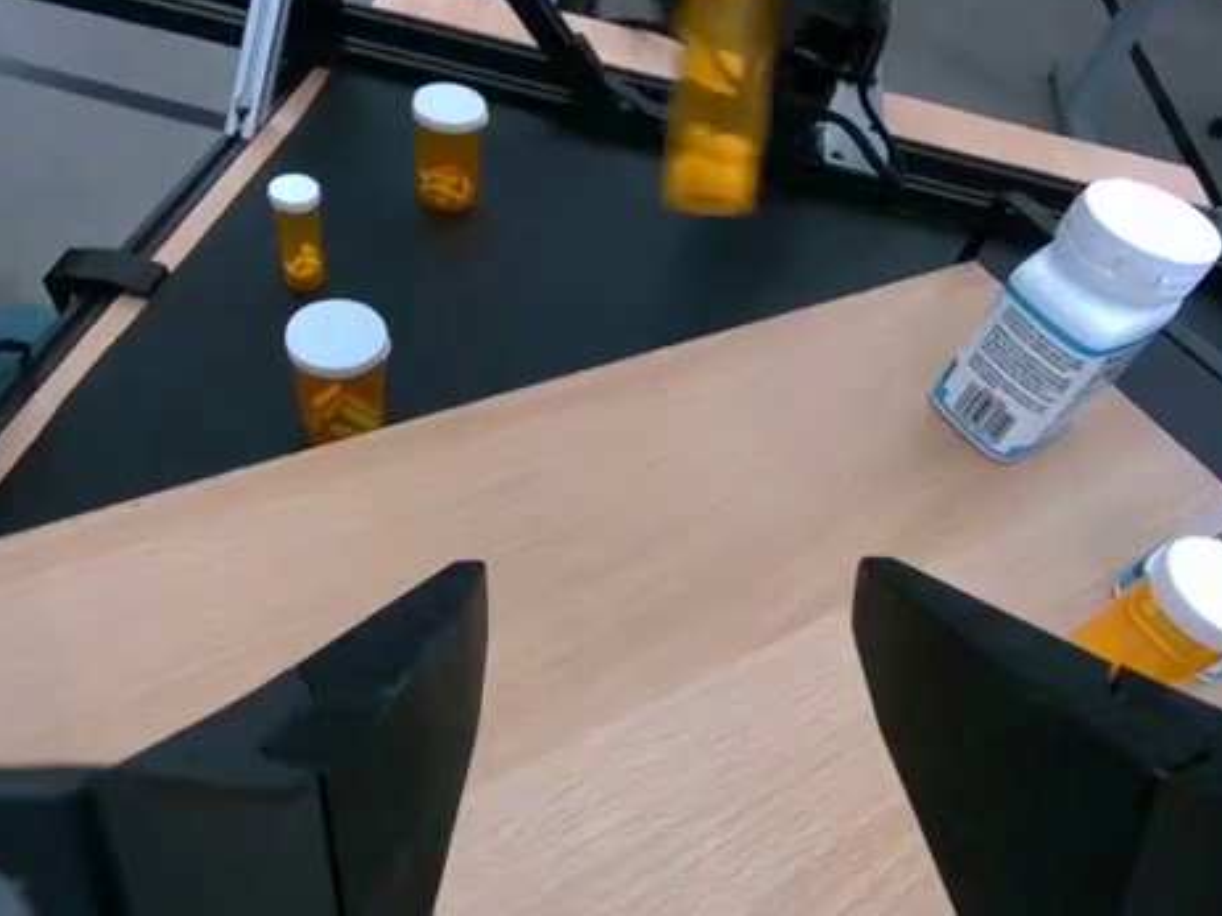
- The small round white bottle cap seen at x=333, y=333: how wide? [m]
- 0.045 m
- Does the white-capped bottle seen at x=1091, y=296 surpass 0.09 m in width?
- no
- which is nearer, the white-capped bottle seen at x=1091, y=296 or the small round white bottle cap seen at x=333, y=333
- the white-capped bottle
